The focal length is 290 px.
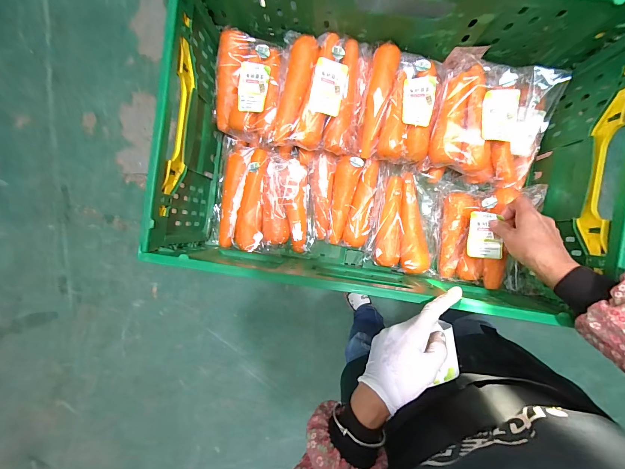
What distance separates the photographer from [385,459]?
0.314 m

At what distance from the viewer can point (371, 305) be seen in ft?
3.501

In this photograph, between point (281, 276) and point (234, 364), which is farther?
point (234, 364)

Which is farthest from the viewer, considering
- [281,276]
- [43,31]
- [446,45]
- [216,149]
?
[43,31]

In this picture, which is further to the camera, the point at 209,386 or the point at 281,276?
the point at 209,386

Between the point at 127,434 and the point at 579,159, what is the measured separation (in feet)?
5.876

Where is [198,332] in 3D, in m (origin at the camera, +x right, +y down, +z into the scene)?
(-0.488, 0.419, 1.235)

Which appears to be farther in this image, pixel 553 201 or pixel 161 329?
pixel 161 329

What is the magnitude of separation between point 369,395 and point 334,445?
0.062m

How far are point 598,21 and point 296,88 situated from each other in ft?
1.330

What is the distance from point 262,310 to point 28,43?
4.617ft

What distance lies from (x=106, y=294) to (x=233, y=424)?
2.511 ft

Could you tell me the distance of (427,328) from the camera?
321mm

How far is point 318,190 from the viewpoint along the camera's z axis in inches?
21.09

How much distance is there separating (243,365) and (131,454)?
677 mm

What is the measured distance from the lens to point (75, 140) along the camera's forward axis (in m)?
1.154

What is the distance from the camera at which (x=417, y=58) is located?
1.565 feet

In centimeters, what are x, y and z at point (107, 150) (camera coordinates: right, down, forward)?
(-84.4, -34.6, 118.7)

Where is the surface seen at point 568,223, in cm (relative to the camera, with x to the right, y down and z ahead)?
(37.6, -1.6, 42.4)

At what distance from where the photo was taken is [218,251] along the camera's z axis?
0.520m

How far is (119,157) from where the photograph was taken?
1165mm

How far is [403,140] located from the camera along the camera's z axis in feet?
1.541

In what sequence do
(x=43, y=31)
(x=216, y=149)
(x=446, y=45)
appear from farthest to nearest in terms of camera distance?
1. (x=43, y=31)
2. (x=216, y=149)
3. (x=446, y=45)
